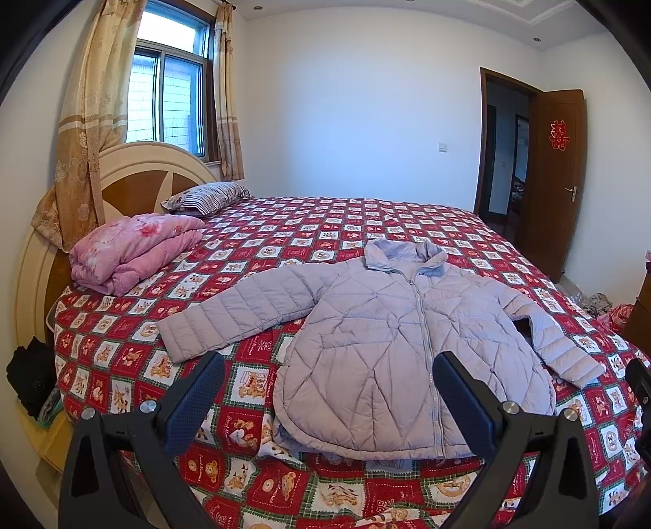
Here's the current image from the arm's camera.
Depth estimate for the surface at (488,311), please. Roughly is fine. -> Approximately 17 in.
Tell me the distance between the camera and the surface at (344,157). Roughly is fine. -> Around 81 in.
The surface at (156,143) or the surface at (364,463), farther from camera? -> Probably the surface at (156,143).
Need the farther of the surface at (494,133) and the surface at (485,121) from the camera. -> The surface at (494,133) is farther.
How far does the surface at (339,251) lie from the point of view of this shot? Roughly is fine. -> Estimated at 32 in.
